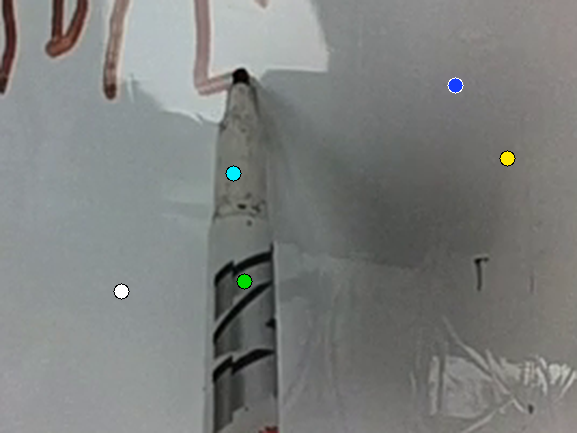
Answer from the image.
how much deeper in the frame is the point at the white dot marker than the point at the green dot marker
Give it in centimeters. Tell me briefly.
4.6cm behind.

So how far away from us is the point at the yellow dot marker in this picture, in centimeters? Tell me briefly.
Roughly 13.1cm from the viewpoint.

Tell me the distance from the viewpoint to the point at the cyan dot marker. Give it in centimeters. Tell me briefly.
Close to 12.2cm.

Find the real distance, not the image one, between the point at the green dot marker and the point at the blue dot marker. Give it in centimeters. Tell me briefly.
~5.2cm

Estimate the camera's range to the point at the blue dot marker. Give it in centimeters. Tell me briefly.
12.7cm or so.

